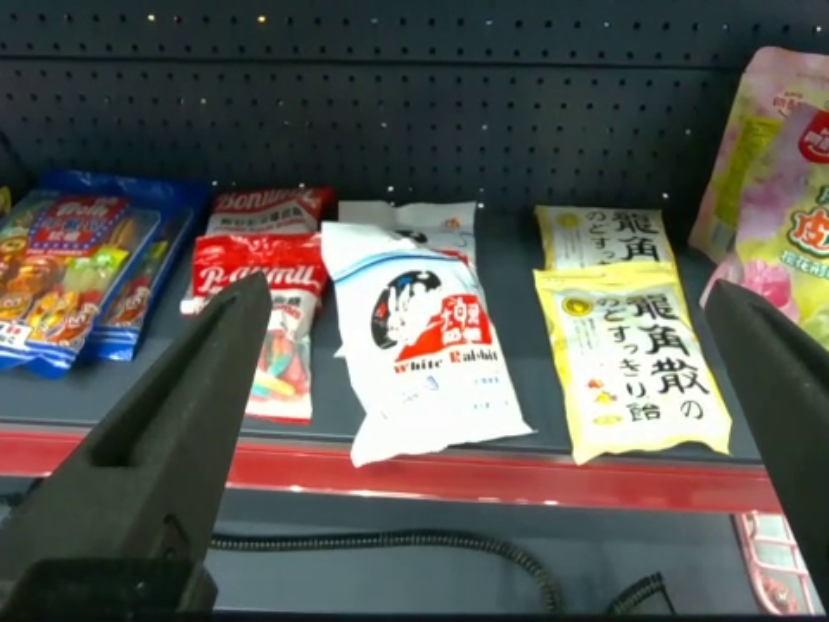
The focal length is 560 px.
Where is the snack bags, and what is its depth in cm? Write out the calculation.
Pixel: (417, 337)
Opposite edges: (341, 345), (488, 317)
Apparent span = sqrt((488 - 341)^2 + (345 - 317)^2) = 150 px
Real span ≈ 11.4 cm
Depth = focal length * real span / apparent span = 560 * 11.4 / 150 = 42.6 cm
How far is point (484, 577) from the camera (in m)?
0.69
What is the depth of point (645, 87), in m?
0.47
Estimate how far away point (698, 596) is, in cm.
68.1
